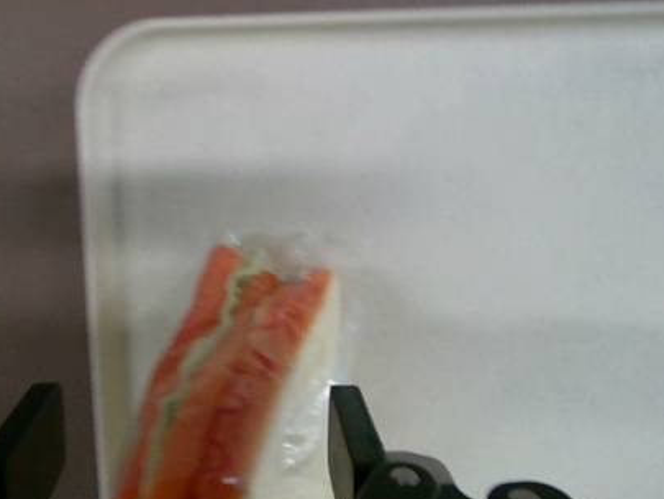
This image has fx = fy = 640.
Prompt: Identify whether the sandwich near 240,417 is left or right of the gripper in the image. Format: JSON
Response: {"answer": "right"}

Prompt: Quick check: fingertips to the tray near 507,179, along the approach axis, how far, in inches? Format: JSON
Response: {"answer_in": 3.4}

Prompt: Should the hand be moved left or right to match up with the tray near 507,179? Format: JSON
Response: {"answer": "right"}

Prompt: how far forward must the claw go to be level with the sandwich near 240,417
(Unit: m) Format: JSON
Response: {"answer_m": 0.018}

